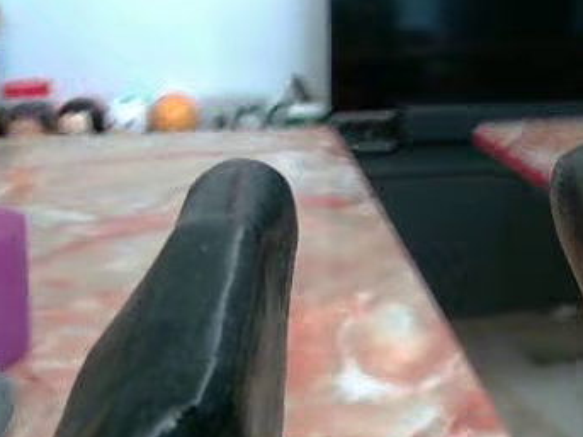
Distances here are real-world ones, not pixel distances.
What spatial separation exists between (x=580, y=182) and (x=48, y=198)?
0.66m

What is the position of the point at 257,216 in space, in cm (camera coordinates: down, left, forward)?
(0.0, 0.4, 8.0)

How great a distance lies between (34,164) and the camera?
0.83 m

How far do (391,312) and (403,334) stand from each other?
2.7cm

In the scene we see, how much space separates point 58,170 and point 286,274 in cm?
75.3

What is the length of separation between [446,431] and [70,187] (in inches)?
20.53

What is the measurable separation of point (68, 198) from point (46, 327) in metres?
0.28

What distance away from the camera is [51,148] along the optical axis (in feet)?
2.95

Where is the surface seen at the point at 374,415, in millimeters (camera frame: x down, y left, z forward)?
(95, -40, 326)

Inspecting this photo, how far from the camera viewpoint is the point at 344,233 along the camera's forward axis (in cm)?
55.9

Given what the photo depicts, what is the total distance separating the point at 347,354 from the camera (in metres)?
0.38

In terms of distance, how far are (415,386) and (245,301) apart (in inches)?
11.84

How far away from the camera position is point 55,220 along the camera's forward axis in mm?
616

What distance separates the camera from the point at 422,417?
0.32 metres

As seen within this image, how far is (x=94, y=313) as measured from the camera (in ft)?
1.44

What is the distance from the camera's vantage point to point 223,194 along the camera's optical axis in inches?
3.40

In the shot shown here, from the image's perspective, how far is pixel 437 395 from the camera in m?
0.34

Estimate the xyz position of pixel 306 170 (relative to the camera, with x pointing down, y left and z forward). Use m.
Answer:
(-0.054, -0.016, 0.753)
